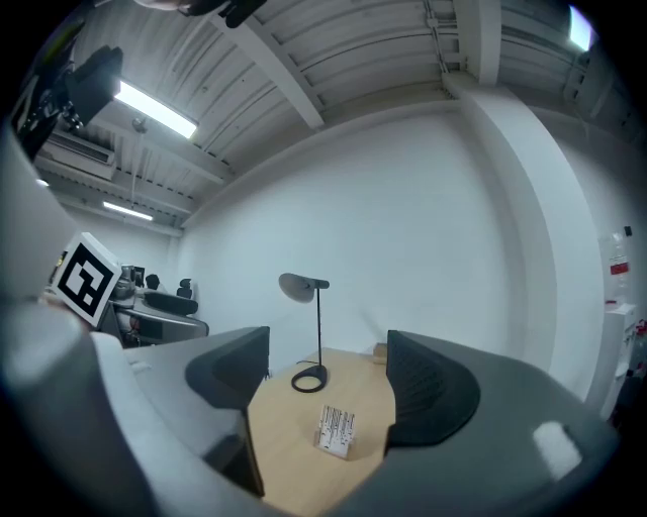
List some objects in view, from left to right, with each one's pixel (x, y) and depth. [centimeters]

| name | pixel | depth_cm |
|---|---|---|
| black office chair | [184, 291] | 224.3 |
| desk lamp | [301, 289] | 61.2 |

